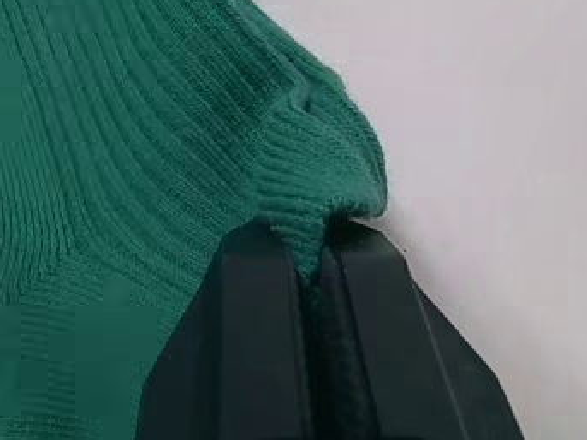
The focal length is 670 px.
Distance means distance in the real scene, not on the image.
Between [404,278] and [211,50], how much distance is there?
49 millimetres

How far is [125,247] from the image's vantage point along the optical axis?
0.343 ft

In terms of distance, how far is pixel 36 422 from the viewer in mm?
97

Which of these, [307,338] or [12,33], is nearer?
[307,338]

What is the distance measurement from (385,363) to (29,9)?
93 millimetres

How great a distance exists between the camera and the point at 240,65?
0.099 meters

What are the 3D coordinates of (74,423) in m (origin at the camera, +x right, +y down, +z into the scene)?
(-0.031, 0.029, 0.095)

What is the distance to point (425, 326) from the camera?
0.069m

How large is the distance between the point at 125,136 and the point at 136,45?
1.5 centimetres

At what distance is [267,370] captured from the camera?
0.063 meters

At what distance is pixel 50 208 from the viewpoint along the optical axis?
10.9 centimetres

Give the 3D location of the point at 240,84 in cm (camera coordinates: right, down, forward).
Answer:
(-0.8, -2.0, 9.9)

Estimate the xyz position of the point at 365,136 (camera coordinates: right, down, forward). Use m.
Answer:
(0.010, -0.012, 0.093)

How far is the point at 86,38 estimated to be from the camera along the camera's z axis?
4.38 inches

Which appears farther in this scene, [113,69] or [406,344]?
[113,69]

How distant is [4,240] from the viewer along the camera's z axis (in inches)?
4.30

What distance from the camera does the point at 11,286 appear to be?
10.7 cm

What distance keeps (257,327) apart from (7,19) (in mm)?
86

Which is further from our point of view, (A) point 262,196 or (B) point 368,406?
(A) point 262,196

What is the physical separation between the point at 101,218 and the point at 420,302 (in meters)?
0.057
